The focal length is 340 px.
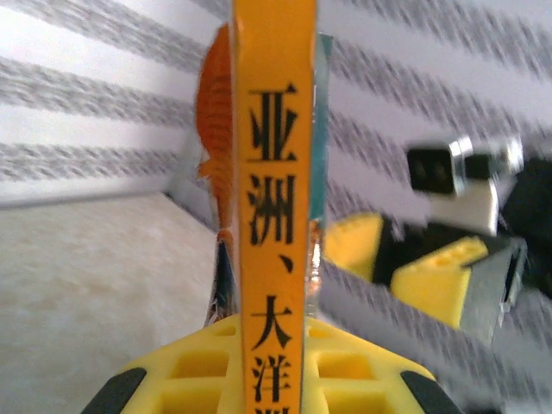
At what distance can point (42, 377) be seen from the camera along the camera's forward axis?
0.358m

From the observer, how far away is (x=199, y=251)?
0.717 m

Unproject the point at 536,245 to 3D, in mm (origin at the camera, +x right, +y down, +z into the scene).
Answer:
(217, 29, 274)

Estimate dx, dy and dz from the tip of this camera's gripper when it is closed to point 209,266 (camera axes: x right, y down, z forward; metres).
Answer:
(-0.123, 0.079, 0.588)

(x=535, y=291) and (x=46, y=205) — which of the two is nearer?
(x=535, y=291)

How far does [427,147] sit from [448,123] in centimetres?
46.4

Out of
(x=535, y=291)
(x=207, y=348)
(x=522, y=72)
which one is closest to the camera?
(x=207, y=348)

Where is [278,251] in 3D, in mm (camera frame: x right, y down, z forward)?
(1, 6, 49)

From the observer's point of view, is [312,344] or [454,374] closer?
[312,344]

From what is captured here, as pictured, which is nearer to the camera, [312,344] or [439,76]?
[312,344]

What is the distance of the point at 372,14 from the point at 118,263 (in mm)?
675

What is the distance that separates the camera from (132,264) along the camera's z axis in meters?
0.584

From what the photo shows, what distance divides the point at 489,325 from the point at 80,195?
0.744 metres

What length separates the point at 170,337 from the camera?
18.94 inches

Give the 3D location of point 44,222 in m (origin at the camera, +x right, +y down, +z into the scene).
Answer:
(-0.387, 0.021, 0.575)

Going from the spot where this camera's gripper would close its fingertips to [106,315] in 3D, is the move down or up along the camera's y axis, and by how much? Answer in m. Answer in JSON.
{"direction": "down", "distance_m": 0.111}

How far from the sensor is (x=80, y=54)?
0.558 meters

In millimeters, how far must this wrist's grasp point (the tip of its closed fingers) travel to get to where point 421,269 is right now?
127

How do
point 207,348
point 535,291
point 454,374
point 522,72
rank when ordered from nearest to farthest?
point 207,348
point 535,291
point 522,72
point 454,374

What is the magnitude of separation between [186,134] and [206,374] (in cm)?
87.1

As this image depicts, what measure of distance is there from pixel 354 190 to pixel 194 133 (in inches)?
17.23

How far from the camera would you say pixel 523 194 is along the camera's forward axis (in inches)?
10.65

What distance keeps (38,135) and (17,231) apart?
0.546 feet

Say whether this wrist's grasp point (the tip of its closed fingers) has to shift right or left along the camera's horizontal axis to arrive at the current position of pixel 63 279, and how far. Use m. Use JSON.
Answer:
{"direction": "left", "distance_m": 0.301}

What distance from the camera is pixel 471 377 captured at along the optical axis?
2.225 ft

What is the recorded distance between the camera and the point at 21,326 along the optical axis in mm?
396

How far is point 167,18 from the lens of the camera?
2.146ft
